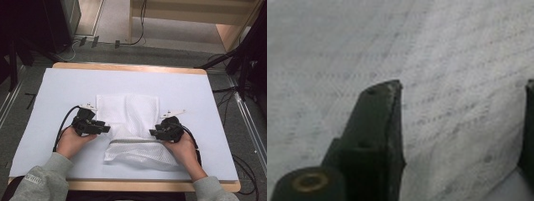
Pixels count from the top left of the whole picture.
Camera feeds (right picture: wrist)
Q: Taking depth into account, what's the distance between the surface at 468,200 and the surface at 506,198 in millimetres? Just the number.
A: 9
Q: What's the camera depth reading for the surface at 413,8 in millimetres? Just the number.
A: 149
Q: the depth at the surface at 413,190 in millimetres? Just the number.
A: 98
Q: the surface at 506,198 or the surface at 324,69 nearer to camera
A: surface at 506,198
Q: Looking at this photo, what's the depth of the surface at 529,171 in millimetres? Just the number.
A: 91
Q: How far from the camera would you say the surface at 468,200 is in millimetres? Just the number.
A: 102
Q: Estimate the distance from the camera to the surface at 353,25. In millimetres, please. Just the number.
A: 150
